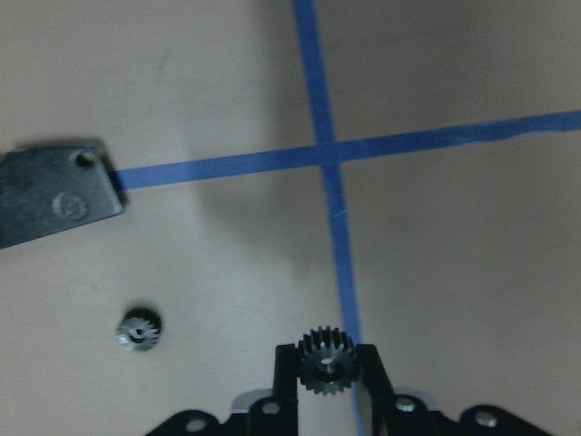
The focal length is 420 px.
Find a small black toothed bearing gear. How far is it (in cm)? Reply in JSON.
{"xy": [328, 353], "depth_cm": 14.4}
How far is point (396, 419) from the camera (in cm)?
10.6
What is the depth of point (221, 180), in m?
0.212
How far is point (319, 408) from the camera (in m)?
0.113
